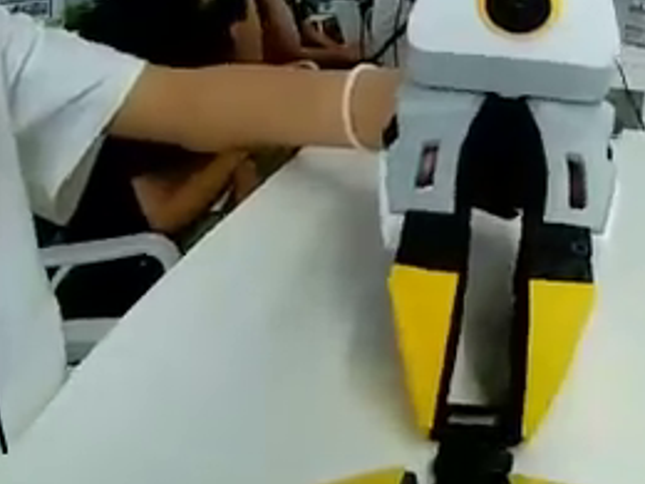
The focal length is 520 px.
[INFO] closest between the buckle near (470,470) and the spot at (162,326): The buckle near (470,470).
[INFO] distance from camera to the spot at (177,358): 18.9 cm.
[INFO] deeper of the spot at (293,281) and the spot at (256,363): The spot at (293,281).
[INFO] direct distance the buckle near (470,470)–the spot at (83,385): 14.1 cm.
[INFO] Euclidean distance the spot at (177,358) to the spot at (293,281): 6.6 cm.
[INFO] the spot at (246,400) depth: 16.9 cm.
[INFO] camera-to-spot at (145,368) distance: 18.5 cm.
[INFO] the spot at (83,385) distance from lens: 17.7 cm.
